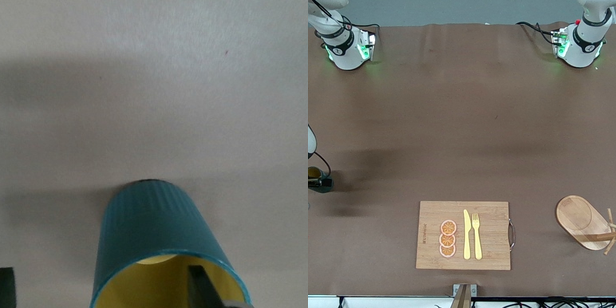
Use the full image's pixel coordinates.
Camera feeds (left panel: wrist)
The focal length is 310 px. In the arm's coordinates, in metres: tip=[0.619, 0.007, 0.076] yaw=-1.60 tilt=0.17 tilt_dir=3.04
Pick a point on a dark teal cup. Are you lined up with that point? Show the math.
Dark teal cup: pixel (155, 224)
Spot straight below the gripper: (101, 273)
Gap right in the picture ≈ 0.029 m
Gap up in the picture ≈ 0.021 m
Picture right, in the arm's axes = (cos(yaw), sin(yaw)) = (cos(-1.60), sin(-1.60)) = (-0.029, -1.000)
Picture up, in the arm's axes = (-sin(yaw), cos(yaw)) = (1.000, -0.029)
Move = gap right × picture right + gap up × picture up = 0.029 × (-0.029, -1.000) + 0.021 × (1.000, -0.029) = (0.020, -0.030) m
Goal = tip + move = (0.619, 0.007) + (0.020, -0.030) = (0.639, -0.023) m
Length of the move = √(0.020² + (-0.030)²) = 0.036 m
Lined up (within 0.02 m)? 0.036 ≥ 0.02, so no
